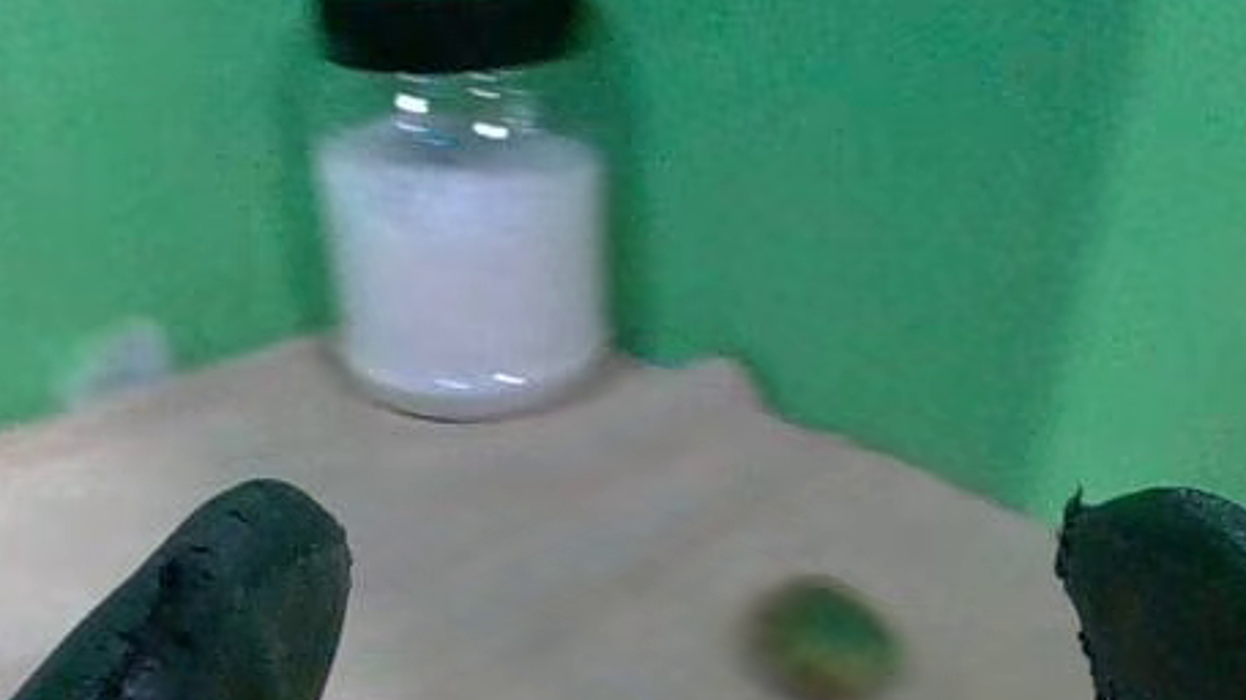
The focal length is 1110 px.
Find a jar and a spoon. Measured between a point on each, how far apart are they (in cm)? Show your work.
Jar: pixel (463, 209), depth ≈ 38.3 cm
Spoon: pixel (823, 646), depth ≈ 30.4 cm
Difference in the image plane ≈ 17.6 cm
Depth difference = 38.3 - 30.4 = 7.9 cm
Distance = √(difference in the image plane² + depth difference²) = √(17.6² + 7.9²) = 19.3 cm
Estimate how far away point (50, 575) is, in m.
0.33
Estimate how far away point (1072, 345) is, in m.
0.33
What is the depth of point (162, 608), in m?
0.07
